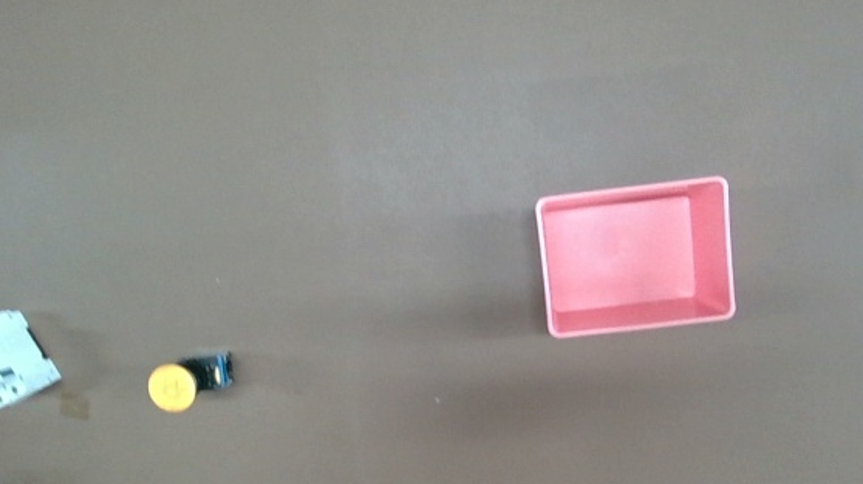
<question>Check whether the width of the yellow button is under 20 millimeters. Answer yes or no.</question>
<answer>No.</answer>
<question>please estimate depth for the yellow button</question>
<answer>Around 488 millimeters.</answer>
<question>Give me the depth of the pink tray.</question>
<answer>Around 526 millimeters.</answer>
